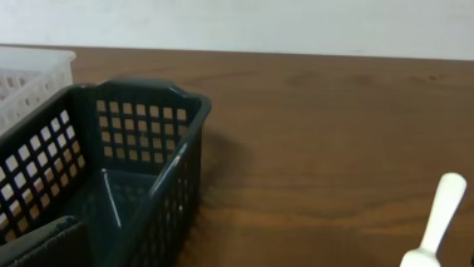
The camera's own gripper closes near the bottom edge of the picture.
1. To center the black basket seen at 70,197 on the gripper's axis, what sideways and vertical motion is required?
left 178 mm, then down 143 mm
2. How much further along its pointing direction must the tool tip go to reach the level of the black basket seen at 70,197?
approximately 209 mm
